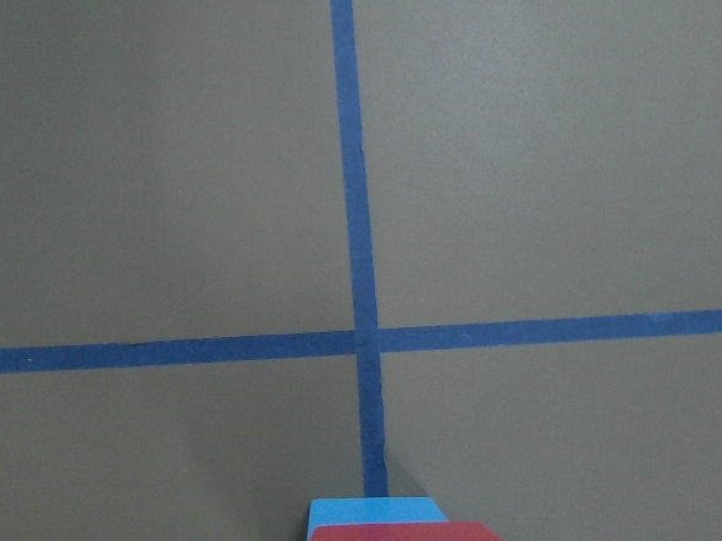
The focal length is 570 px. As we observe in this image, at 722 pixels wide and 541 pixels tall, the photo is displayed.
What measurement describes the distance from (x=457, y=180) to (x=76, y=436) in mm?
191

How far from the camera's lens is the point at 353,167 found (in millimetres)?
247

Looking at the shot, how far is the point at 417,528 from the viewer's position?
0.514ft

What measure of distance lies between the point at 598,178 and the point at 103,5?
0.765 ft

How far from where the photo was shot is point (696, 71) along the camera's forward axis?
25.9cm

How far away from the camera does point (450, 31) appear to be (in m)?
0.258

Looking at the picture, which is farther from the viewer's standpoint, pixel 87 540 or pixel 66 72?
pixel 66 72

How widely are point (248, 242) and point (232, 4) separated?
109 millimetres

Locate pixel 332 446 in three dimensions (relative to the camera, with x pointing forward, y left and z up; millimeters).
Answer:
(231, 11, -72)

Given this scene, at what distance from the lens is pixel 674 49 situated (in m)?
0.260

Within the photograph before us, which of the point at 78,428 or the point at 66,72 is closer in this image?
the point at 78,428

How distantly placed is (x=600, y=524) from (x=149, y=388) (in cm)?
19.2

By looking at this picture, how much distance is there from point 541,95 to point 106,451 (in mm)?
239

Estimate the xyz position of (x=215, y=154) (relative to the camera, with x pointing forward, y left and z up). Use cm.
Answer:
(24.6, 6.3, 5.0)

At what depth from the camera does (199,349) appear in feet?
0.769

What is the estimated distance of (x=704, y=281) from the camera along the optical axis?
0.805 feet

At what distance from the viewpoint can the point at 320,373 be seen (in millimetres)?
235

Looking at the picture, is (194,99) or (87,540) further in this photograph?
(194,99)

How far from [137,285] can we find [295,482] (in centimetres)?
10.4

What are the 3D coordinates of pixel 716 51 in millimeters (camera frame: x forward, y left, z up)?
(260, -164, 101)

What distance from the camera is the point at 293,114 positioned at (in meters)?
0.250
